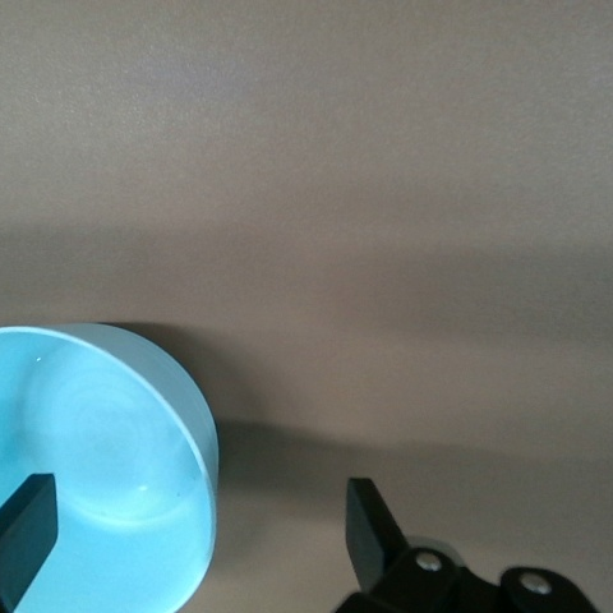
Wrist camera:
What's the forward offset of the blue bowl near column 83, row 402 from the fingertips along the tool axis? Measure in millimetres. ~46 millimetres
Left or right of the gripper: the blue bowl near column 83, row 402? left
